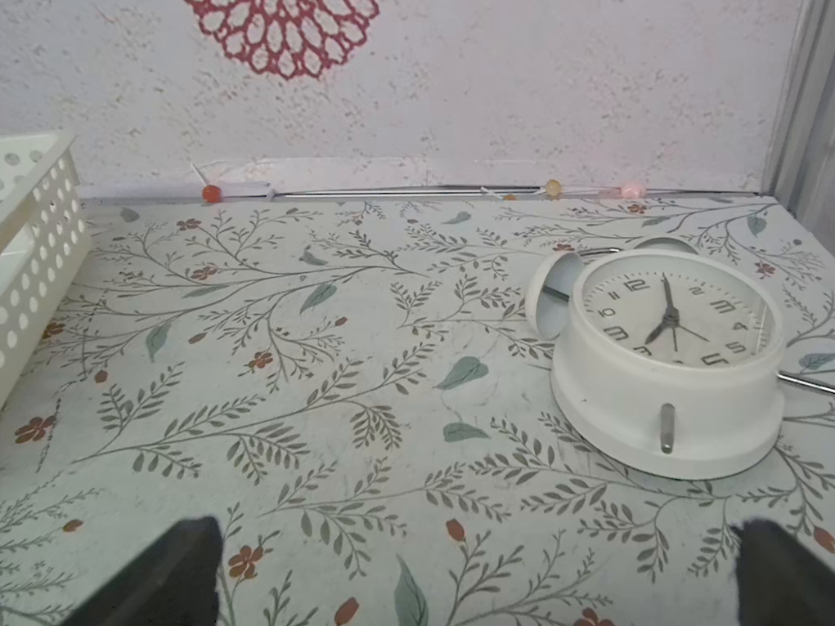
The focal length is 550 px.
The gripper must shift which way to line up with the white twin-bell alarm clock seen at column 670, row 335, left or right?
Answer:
Right.
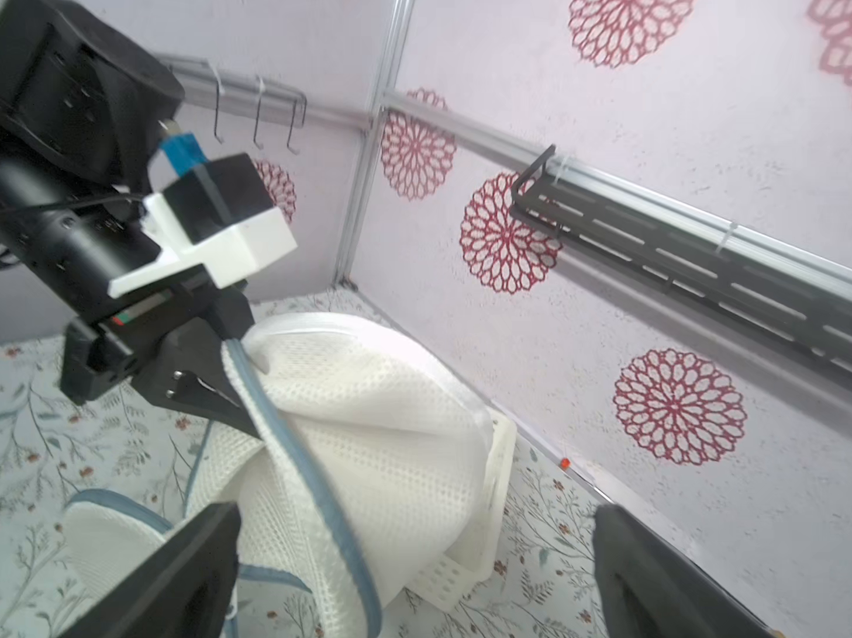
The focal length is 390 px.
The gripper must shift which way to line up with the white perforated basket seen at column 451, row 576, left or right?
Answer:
Right.
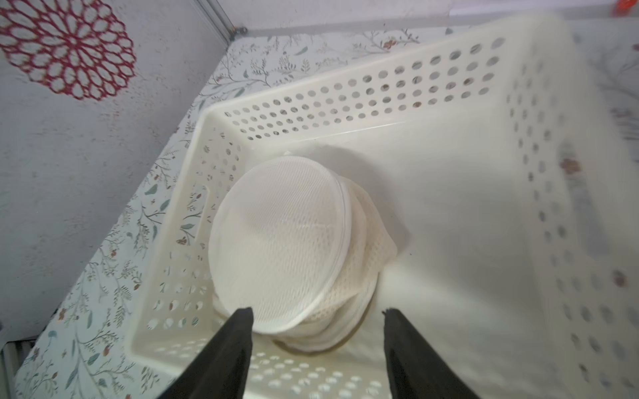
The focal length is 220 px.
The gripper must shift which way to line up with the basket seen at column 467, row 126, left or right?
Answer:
Right.
